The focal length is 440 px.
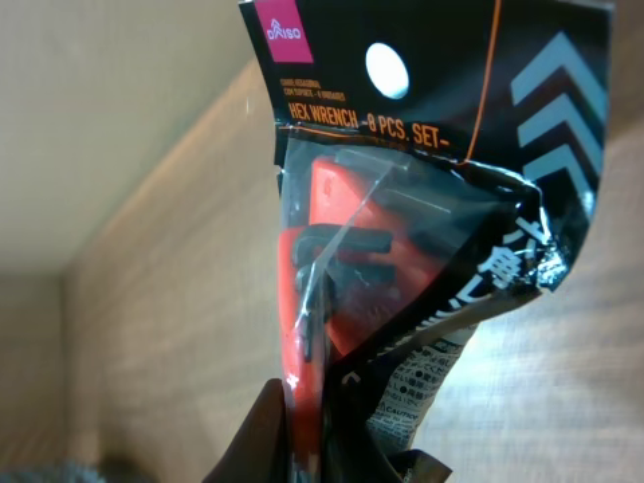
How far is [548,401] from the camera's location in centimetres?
17.5

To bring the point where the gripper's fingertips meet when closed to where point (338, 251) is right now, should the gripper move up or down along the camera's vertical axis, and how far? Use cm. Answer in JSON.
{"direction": "up", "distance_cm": 3.2}

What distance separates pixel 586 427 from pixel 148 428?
0.433 metres

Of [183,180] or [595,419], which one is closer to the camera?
[595,419]

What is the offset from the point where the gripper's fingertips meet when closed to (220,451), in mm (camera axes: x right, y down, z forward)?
(-79, 137, 257)

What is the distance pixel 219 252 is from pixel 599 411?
11.20 inches

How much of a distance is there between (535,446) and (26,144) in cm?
46.6

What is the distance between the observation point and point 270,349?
31.0 centimetres

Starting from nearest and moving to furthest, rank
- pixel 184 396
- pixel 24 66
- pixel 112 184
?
pixel 24 66 < pixel 184 396 < pixel 112 184

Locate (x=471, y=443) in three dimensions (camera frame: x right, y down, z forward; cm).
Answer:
(6.7, 9.1, 19.7)

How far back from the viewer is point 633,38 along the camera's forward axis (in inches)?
6.29

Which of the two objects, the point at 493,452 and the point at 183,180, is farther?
the point at 183,180

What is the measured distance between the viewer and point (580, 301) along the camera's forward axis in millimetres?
169

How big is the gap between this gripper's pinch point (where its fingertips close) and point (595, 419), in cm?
12.9

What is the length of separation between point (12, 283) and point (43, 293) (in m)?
0.050

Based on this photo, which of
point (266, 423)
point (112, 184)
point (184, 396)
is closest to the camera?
point (266, 423)

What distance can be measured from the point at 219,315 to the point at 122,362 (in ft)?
0.799

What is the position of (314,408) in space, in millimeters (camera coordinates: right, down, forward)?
(-1, 30, 79)

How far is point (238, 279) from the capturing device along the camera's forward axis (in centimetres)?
34.5

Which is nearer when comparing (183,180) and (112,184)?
(183,180)

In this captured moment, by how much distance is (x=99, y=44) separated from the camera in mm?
310

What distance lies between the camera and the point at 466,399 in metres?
0.200

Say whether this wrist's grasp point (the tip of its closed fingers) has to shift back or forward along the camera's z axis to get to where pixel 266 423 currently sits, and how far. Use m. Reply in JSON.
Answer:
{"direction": "back", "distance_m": 0.024}

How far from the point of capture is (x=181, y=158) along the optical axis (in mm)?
430

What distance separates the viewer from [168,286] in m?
0.441

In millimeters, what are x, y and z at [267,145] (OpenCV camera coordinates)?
(-41, -71, 323)

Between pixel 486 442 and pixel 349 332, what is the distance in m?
0.141
